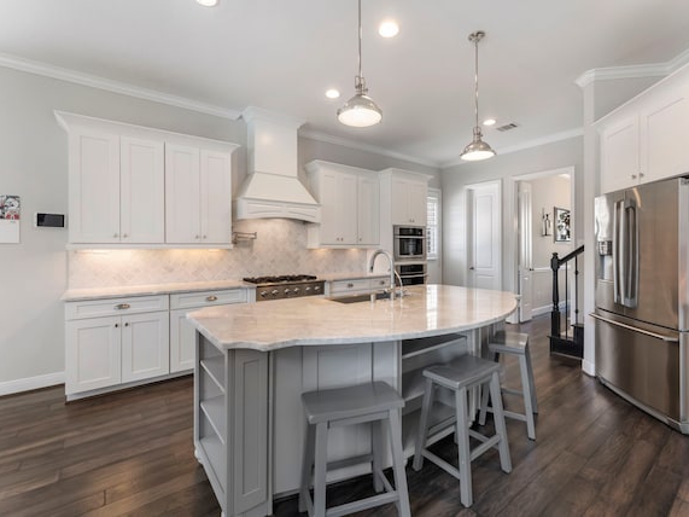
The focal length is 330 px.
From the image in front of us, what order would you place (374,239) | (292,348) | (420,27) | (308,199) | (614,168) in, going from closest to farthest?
(292,348) < (420,27) < (614,168) < (308,199) < (374,239)

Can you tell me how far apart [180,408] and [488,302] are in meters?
2.58

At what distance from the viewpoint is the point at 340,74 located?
10.8 feet

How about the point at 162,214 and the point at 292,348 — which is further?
the point at 162,214

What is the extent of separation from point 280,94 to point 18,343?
3504 millimetres

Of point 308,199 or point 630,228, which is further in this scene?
point 308,199

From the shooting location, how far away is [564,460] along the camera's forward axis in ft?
6.70

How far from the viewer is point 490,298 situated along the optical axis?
2.52m

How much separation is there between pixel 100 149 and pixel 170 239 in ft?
3.31

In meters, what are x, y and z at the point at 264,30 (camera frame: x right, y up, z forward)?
(-0.63, 1.78, 2.62)

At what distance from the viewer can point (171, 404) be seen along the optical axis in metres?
2.85

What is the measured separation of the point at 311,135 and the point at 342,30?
229cm

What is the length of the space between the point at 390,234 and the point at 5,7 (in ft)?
14.5

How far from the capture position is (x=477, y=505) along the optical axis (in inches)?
66.5

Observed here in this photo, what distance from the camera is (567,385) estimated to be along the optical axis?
3.14 meters

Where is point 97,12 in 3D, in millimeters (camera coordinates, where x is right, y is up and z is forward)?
(-1778, 1764, 2399)

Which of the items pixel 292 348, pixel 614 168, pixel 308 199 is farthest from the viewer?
pixel 308 199

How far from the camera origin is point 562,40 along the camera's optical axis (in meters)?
2.74

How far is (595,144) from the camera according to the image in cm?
336

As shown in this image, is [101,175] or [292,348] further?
[101,175]

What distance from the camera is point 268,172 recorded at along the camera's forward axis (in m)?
4.17

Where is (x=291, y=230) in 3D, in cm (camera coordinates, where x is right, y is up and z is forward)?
(-74, 40, 467)

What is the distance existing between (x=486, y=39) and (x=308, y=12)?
56.9 inches
